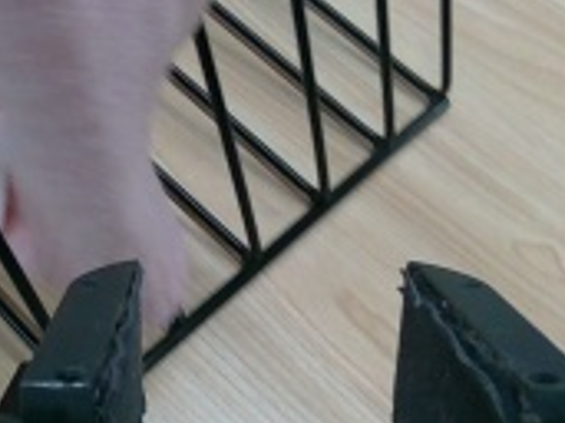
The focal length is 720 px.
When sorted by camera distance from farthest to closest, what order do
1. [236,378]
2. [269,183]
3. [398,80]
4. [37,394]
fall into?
[398,80]
[269,183]
[236,378]
[37,394]

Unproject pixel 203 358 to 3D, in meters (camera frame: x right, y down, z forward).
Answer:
(-0.022, 0.041, 0.197)

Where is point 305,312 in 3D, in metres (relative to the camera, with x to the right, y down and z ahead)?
(0.006, 0.030, 0.210)

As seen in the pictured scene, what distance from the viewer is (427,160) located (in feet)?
0.809

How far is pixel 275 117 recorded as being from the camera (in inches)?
9.60

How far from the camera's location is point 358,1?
278 millimetres

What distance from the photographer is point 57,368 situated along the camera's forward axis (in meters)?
0.071

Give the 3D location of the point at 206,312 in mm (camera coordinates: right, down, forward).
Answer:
(-22, 29, 202)

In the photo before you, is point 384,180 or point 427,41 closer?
point 384,180

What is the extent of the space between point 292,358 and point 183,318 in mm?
33

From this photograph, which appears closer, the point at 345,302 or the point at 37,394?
the point at 37,394

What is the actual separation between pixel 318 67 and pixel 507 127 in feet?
0.224

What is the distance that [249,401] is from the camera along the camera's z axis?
7.62 inches

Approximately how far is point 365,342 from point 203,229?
58mm

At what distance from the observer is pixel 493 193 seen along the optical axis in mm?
245

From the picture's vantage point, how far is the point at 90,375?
0.230 ft

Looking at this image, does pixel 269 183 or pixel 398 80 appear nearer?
pixel 269 183

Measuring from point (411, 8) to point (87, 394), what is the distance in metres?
0.241

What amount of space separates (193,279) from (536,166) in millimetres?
126

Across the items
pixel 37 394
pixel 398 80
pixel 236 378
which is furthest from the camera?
pixel 398 80

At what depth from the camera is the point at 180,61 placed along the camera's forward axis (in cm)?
24.9

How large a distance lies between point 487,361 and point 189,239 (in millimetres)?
143

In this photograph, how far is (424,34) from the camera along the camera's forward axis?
275mm
